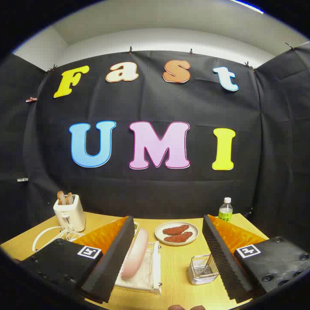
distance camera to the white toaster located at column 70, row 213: 0.488 metres
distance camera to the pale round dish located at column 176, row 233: 0.517 metres
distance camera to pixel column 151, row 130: 0.785 metres
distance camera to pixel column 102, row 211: 0.786 metres
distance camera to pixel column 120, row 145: 0.783 metres
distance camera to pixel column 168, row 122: 0.792 metres
